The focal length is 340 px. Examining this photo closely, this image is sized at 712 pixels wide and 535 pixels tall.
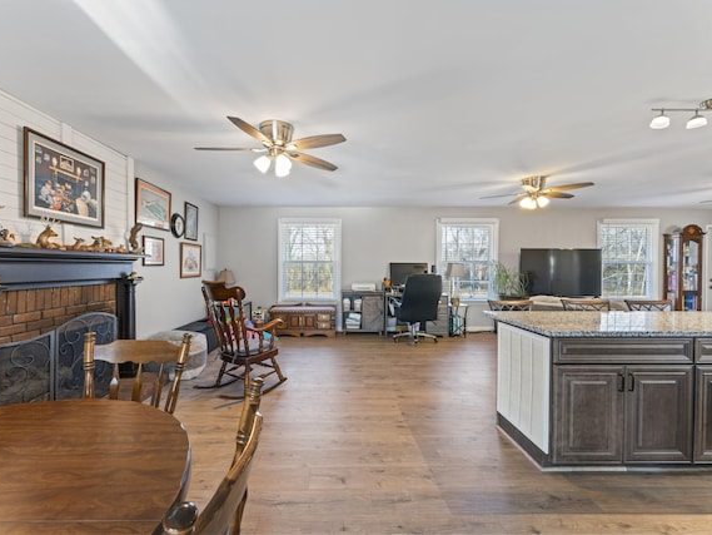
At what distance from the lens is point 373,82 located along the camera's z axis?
2.15m

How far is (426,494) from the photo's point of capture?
1.89m

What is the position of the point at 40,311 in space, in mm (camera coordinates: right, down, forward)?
(-2369, 328, 2440)

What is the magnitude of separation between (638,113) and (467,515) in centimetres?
298

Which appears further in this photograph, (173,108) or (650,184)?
(650,184)

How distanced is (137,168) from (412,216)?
4.53 meters

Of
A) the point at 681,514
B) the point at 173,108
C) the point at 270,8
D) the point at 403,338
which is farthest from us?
the point at 403,338

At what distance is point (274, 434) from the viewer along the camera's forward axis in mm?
2480

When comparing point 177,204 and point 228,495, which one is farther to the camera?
point 177,204

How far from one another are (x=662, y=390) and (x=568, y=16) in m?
2.15

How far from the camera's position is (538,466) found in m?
2.16

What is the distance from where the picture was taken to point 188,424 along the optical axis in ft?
8.44

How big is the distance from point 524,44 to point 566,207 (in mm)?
5591

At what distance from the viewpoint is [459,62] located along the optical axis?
1961mm

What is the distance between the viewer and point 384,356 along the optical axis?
4.71m

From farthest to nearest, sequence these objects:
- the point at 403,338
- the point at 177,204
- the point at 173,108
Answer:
the point at 403,338 → the point at 177,204 → the point at 173,108

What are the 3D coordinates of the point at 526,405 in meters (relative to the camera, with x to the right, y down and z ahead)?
(1.14, 0.93, 2.34)

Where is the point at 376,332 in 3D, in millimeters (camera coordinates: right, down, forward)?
(354, 1198, 6268)

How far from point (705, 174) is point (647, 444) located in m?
3.99

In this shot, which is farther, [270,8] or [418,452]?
[418,452]

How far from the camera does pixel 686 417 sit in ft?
7.01

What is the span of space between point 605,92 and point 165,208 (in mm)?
4602

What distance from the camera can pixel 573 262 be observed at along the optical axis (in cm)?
630
